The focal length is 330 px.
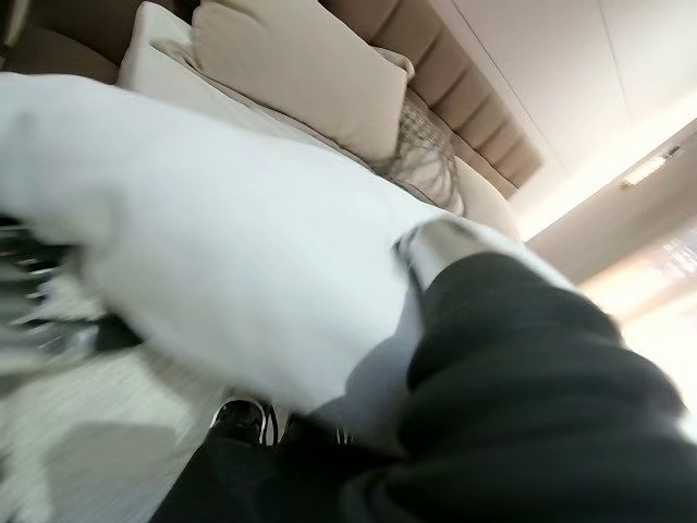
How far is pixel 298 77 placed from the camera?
83.8 centimetres

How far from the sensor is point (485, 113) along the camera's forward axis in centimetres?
160.2

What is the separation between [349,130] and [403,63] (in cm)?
45.3

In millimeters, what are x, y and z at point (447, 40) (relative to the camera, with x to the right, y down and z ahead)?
(370, -831, 1269)

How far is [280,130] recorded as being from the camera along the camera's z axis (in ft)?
2.638

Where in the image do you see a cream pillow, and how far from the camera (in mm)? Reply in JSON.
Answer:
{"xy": [294, 67], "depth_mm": 827}

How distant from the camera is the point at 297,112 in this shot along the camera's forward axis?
2.866ft

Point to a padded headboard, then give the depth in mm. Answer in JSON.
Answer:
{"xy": [468, 109], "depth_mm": 1539}

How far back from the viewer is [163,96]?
594 millimetres

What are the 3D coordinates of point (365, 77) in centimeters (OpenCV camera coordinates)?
(5.3, -55.3, 100.9)

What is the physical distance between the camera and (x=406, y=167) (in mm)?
1129

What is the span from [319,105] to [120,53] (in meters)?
0.514

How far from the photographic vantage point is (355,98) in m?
0.975

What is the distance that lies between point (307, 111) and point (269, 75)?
0.129 m

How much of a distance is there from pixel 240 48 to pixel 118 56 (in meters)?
0.361

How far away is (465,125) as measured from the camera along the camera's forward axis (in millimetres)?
1602

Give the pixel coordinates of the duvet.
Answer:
[196,251]
